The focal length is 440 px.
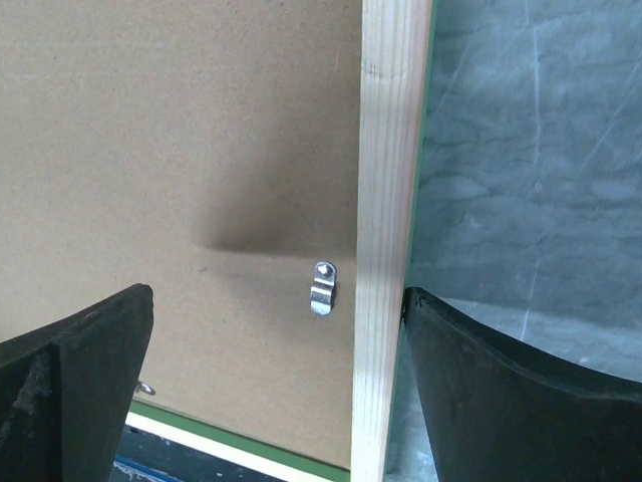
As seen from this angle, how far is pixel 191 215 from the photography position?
0.536 ft

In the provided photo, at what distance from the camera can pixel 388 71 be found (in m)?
0.10

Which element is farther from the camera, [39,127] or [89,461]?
[39,127]

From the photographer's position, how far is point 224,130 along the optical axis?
140 millimetres

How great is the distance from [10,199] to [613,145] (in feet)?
0.77

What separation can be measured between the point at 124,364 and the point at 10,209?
0.427 feet

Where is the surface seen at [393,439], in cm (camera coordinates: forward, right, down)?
(20.9, 3.4, 9.4)

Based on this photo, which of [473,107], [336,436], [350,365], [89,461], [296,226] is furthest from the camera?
[336,436]

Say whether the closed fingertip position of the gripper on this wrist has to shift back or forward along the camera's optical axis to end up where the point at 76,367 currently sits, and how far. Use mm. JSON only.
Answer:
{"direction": "back", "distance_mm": 54}

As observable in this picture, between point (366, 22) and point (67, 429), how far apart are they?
11.4 cm

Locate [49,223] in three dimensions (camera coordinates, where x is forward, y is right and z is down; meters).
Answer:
(0.194, -0.126, -0.008)

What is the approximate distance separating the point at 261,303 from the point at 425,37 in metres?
0.11

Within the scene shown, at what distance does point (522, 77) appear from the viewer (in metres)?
0.11

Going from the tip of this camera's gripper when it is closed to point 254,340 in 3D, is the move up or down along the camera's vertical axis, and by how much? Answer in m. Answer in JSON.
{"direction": "down", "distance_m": 0.026}

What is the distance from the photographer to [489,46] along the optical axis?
0.11 meters

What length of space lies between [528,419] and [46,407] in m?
0.09

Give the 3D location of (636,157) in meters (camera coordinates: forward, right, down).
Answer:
(0.116, 0.081, -0.022)

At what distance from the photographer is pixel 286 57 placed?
4.82 inches

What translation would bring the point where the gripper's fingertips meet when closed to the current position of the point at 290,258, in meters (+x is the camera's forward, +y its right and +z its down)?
(0.009, 0.004, -0.012)

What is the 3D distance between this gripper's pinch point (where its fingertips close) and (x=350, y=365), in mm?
50

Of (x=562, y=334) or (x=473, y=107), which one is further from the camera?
(x=562, y=334)

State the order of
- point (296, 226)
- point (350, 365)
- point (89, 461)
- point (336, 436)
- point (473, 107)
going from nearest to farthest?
point (89, 461), point (473, 107), point (296, 226), point (350, 365), point (336, 436)

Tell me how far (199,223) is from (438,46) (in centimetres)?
10.2

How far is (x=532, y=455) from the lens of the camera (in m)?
0.07

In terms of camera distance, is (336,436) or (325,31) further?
(336,436)

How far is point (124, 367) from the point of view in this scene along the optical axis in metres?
0.12

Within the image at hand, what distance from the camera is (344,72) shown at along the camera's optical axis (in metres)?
0.12
